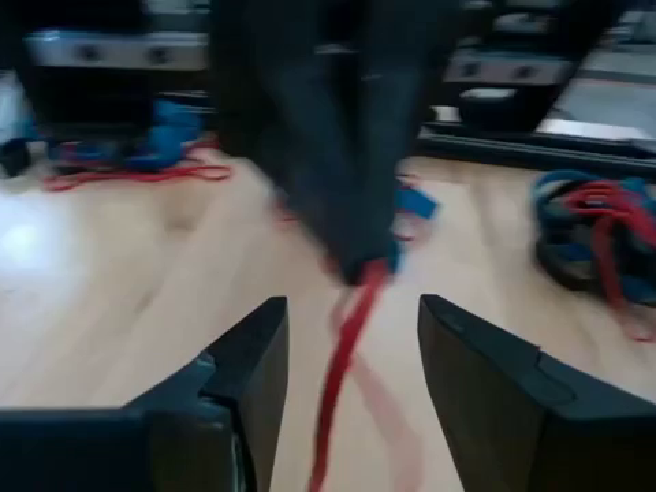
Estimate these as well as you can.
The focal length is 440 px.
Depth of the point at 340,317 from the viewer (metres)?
Somewhere near 0.291 metres.
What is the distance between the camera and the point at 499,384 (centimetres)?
Roughly 7.0 centimetres.
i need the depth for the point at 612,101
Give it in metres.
About 3.410 metres.
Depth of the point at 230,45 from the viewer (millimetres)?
The depth is 118 millimetres.
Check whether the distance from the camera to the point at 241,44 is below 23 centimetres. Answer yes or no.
Yes.
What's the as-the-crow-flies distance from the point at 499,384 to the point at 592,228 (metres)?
~0.337 metres
